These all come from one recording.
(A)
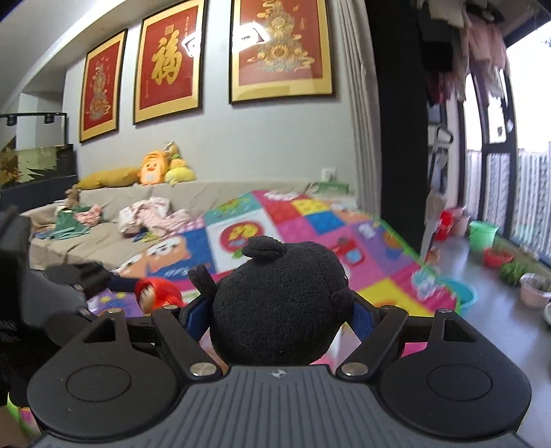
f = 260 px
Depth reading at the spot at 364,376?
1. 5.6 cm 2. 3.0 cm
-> 1
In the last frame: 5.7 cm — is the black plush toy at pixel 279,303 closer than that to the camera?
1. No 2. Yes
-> 1
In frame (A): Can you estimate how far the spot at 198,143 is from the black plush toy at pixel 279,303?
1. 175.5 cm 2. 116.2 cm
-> 1
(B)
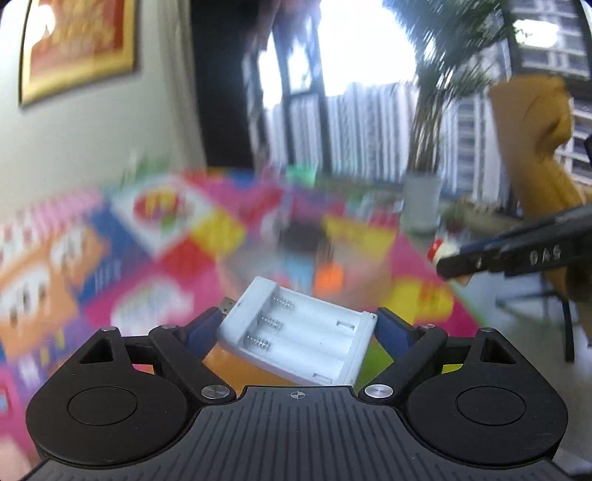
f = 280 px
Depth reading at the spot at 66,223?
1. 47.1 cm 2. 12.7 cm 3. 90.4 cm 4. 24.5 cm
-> 1
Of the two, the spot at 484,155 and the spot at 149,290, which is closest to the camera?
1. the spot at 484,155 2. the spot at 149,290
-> 2
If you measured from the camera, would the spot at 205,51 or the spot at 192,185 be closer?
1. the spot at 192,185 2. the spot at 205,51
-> 1
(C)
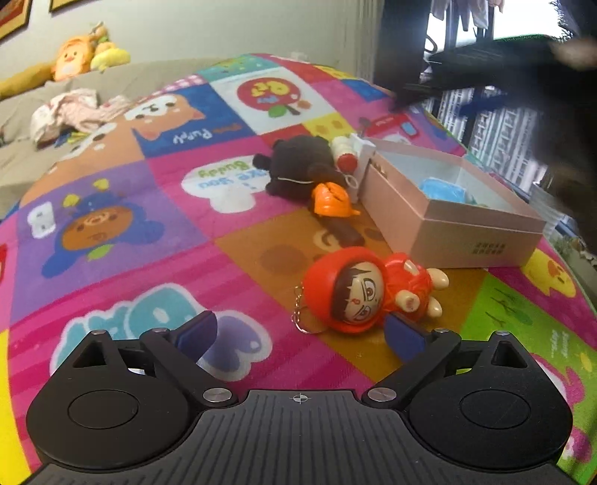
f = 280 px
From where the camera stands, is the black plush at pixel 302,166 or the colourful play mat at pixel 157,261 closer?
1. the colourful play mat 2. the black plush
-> 1
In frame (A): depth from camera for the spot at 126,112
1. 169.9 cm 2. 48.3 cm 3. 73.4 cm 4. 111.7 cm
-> 1
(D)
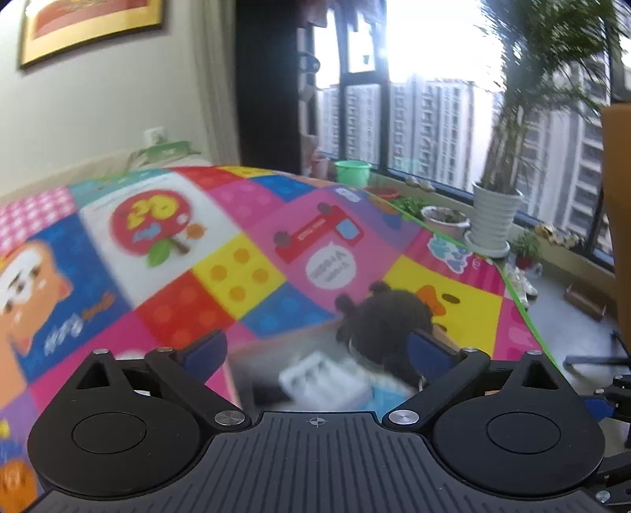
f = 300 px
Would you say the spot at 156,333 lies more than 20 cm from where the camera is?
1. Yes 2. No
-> 1
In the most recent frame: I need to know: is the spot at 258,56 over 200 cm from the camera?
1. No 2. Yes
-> 1
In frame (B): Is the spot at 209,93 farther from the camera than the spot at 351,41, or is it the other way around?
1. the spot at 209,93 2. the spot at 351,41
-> 2
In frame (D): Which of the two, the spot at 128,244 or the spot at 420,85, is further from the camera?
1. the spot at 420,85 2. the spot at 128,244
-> 1
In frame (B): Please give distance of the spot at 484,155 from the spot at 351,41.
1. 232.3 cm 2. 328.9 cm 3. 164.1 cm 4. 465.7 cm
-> 3
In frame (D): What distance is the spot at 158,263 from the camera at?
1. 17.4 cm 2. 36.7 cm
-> 2
